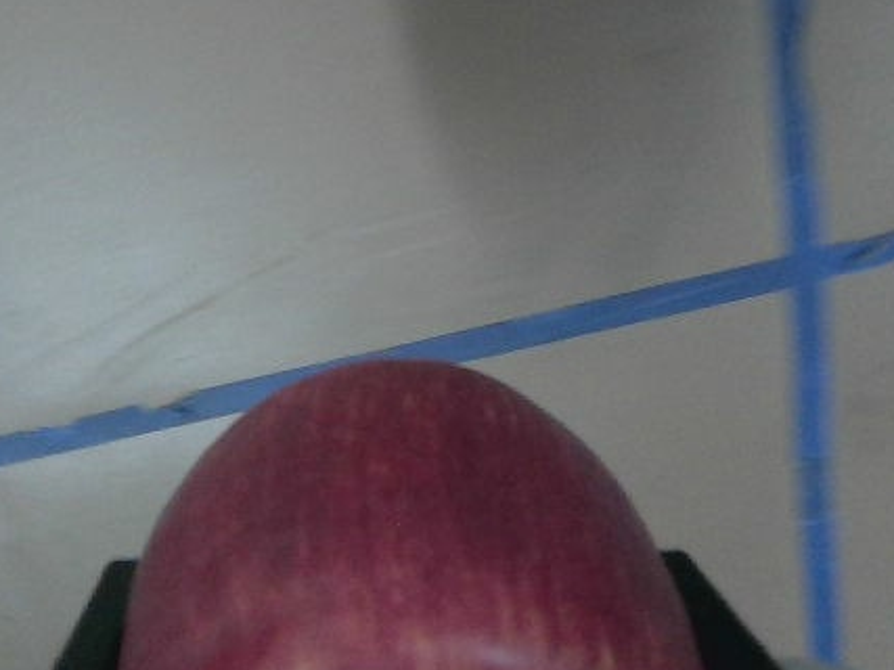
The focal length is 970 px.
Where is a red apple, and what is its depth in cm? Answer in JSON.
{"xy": [396, 560], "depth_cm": 10.9}
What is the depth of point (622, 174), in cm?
26.1
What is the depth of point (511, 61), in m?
0.251
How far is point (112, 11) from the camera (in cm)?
24.7
